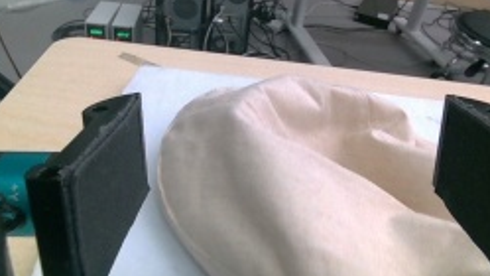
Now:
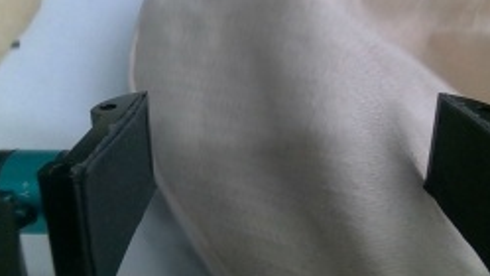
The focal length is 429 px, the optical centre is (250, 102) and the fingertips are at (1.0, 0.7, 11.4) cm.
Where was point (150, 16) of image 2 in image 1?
[167, 147]
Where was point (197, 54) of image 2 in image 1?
[194, 161]
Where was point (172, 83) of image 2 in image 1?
[182, 179]
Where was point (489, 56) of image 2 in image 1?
[373, 148]
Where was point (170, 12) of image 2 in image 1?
[178, 142]
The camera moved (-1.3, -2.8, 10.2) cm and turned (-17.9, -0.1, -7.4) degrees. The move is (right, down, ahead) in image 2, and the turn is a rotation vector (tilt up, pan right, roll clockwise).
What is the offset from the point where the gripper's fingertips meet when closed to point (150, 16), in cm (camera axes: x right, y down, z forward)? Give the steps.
Match in image 1: (167, 147)
Lens distortion: small, but the point shifts too little to triangulate reliably
Depth ≈ 13.5 cm
Right of the camera = (x - centre x) · depth / focal length = (150 - 250) · 13.5 / 429 = -3.1 cm
Down from the camera = (y - centre y) · depth / focal length = (16 - 102) · 13.5 / 429 = -2.7 cm
Offset = (right, down, depth) - fingertips = (-3.1, -2.7, 13.5) - (1.0, 0.7, 11.4) = (-4.1, -3.4, 2.1) cm
Between the fingers? no
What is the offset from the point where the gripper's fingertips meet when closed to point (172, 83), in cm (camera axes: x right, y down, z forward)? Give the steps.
Match in image 1: (182, 179)
Lens distortion: small
With the camera's turn undone = (182, 179) rotated by (17.9, 0.1, 7.4) degrees = (182, 35)
Disparity in y = 35 - 83 = -48 px
Pixels from centre = 35 - 102 = -67 px
Depth = (focal length · move down - pixels from centre · move ahead) / disparity = (429 · (-2.8) - (-67) · 10.2) / (-48) = (-1201.2 - (-683.4)) / (-48) = -517.8 / (-48) = 10.8 cm
Right of the camera = (x - centre x) · depth / focal length = (172 - 250) · 10.8 / 429 = -2.0 cm
Down from the camera = (y - centre y) · depth / focal length = (83 - 102) · 10.8 / 429 = -0.5 cm
Offset = (right, down, depth) - fingertips = (-2.0, -0.5, 10.8) - (1.0, 0.7, 11.4) = (-3.0, -1.2, -0.6) cm
Between the fingers? maybe
